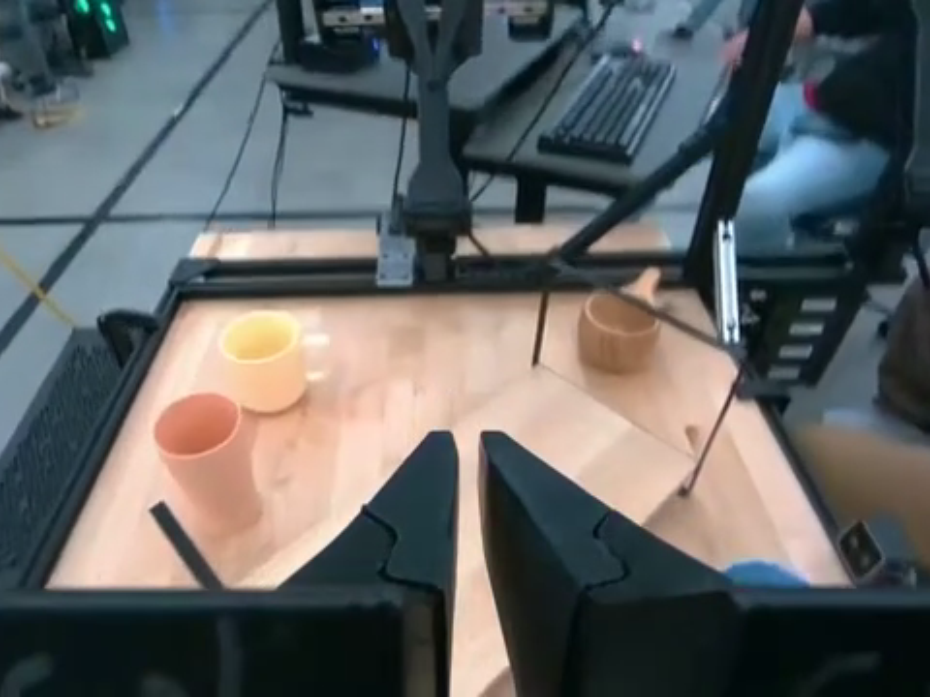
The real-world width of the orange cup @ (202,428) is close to 0.067 m.
